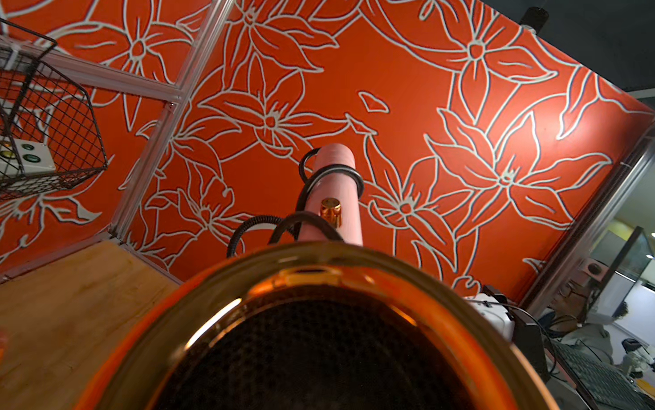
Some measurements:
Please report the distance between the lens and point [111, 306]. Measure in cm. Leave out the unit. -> 61
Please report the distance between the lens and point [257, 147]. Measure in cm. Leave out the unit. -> 78
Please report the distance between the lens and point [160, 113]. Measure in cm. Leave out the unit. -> 73
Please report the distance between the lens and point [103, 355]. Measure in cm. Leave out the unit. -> 52
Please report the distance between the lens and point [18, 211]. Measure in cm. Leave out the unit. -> 51
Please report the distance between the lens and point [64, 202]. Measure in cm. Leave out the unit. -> 60
